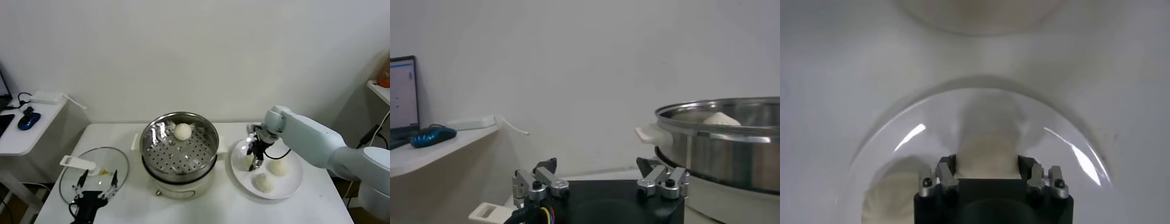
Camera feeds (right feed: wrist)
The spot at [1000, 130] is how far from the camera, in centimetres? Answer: 24.9 cm
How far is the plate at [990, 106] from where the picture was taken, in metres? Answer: 0.247 m
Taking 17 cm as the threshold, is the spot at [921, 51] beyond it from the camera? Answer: Yes
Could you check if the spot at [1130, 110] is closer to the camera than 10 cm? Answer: No
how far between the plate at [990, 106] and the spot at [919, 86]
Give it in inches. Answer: 3.8 in
